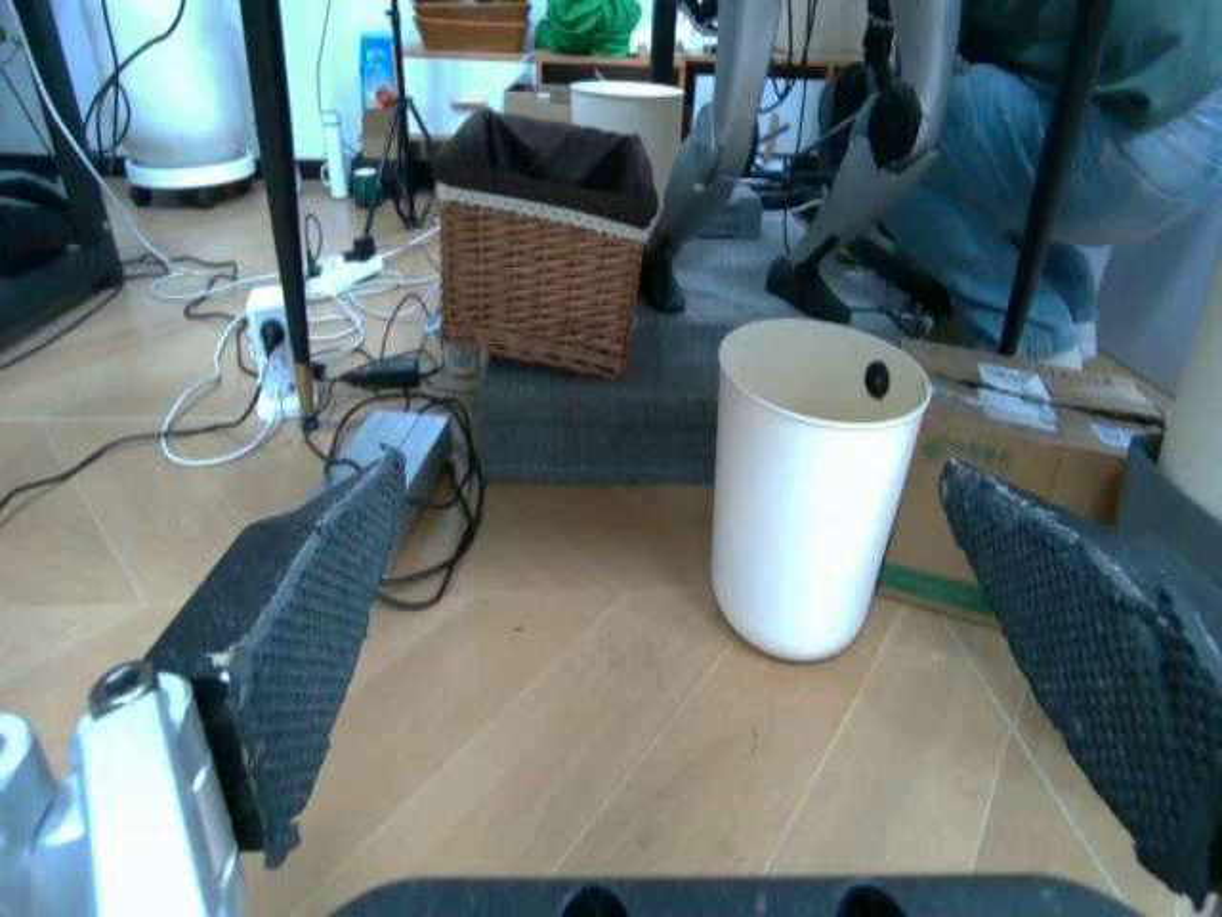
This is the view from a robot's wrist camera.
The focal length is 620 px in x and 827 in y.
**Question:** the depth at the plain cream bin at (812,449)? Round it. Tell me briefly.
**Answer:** Maybe 60 cm.

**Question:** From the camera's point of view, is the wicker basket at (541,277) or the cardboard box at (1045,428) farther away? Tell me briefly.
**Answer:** The wicker basket is farther.

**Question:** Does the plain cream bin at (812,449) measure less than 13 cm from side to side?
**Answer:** no

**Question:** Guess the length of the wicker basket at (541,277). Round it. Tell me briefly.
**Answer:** Looks like 29 cm.

